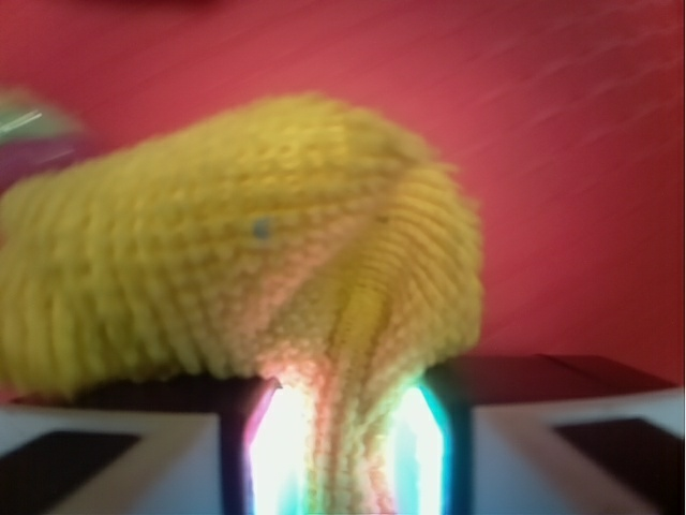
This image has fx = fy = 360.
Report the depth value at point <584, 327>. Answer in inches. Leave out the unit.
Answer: 3.5
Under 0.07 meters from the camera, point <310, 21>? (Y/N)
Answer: N
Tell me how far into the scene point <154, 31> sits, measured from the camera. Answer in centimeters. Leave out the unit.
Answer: 8.6
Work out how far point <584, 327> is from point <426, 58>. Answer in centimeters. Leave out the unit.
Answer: 8.1
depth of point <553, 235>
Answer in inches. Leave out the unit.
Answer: 3.5
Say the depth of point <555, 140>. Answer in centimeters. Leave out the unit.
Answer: 8.8
